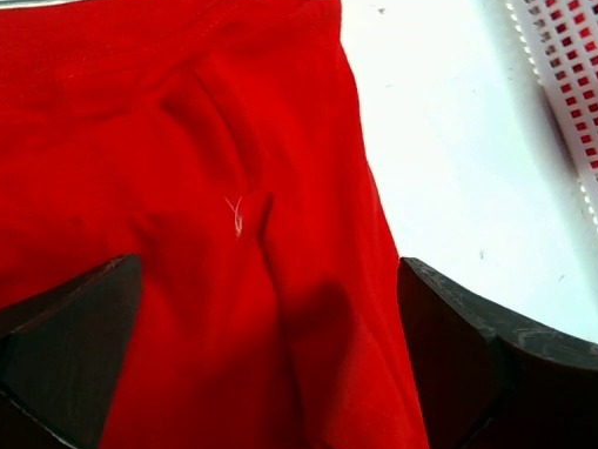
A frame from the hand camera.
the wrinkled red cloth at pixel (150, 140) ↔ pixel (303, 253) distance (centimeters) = 7.4
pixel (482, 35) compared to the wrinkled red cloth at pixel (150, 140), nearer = wrinkled red cloth at pixel (150, 140)
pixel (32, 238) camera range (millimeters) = 137
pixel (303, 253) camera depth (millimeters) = 191
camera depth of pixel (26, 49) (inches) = 5.8
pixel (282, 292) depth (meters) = 0.184
